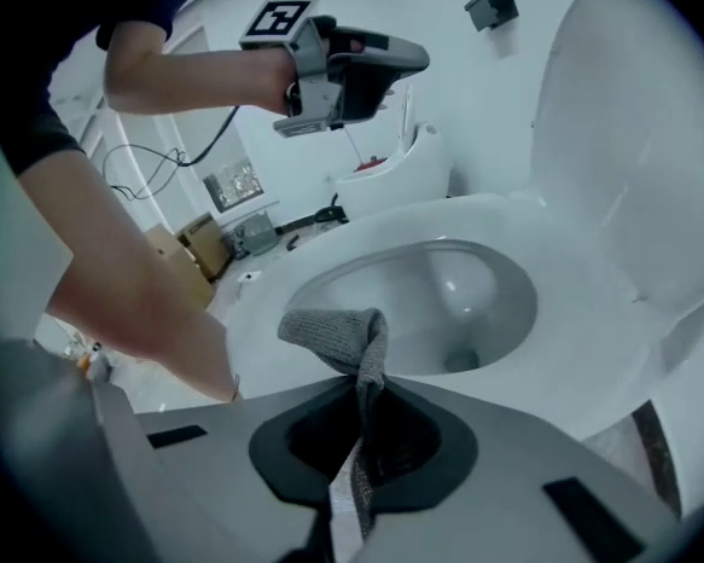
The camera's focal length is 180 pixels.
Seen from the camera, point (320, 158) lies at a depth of 1.48 m.
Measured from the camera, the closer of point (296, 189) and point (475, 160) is point (475, 160).
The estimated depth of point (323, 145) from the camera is 1.42 m.
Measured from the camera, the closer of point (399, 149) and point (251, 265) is point (399, 149).
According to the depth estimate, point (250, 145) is 1.41 m from the camera.
